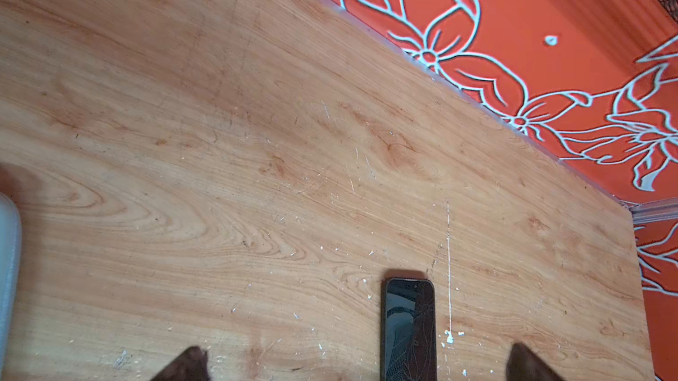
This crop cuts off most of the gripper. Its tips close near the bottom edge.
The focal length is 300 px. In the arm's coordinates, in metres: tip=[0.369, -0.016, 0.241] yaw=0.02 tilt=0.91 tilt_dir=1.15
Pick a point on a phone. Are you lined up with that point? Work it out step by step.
Phone: pixel (409, 360)
Where the gripper would land, going straight down: (234, 321)
Error right in the picture ≈ 0.192 m
Error up in the picture ≈ -0.045 m
Picture right, in the arm's axes = (cos(yaw), sin(yaw)) = (cos(0.02), sin(0.02)) = (1.000, 0.020)
Picture up, in the arm's axes = (-sin(yaw), cos(yaw)) = (-0.020, 1.000)
Move = error right * picture right + error up * picture up = 0.192 * (1.000, 0.020) + (-0.045) * (-0.020, 1.000) = (0.193, -0.041) m
Goal = tip + move = (0.369, -0.016) + (0.193, -0.041) = (0.562, -0.057) m
Distance to move = sqrt(0.193^2 + (-0.041)^2) = 0.197 m
Lined up (within 0.02 m)? 0.197 >= 0.02, so no
